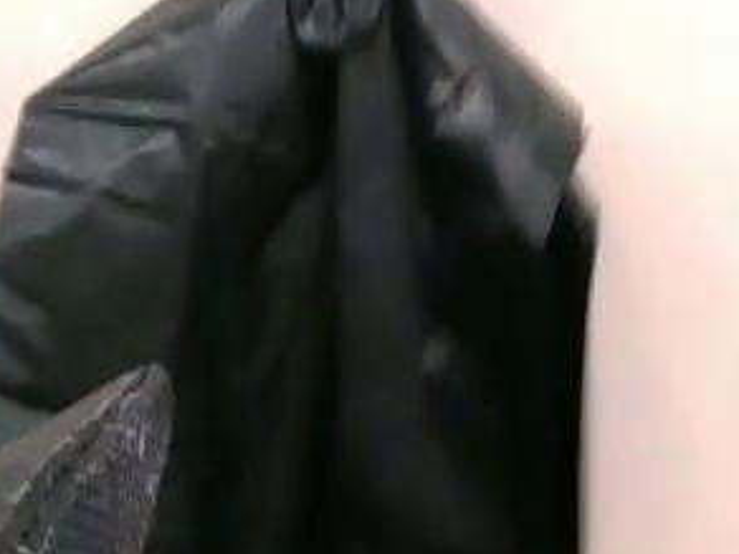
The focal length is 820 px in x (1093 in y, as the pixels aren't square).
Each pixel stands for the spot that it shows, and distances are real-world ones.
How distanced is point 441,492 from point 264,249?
0.415 feet

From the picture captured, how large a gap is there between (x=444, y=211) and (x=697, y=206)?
13.2cm

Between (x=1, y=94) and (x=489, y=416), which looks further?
(x=1, y=94)

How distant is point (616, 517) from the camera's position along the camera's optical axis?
16.12 inches

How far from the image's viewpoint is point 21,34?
19.91 inches

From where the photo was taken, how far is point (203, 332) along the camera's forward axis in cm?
40.4

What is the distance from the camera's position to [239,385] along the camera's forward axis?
0.420 m

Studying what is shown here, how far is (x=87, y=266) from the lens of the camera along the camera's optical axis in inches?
15.13

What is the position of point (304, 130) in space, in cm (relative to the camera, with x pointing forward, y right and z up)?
(41.8, -3.1, 5.3)

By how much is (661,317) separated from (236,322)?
0.699 ft

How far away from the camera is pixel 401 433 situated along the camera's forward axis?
39.2 cm

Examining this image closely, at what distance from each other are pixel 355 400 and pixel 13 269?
161 mm

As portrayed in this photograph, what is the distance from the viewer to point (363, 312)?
40.4 cm

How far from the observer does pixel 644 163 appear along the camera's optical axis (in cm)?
41.7

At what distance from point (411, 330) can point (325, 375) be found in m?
0.053

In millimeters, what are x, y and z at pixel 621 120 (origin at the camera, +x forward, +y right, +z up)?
(421, 129, 59)

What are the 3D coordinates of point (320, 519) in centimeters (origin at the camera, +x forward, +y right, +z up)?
(41.8, -2.5, -9.4)

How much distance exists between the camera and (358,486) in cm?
40.3

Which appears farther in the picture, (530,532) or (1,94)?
(1,94)

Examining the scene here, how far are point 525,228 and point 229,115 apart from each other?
0.151 metres
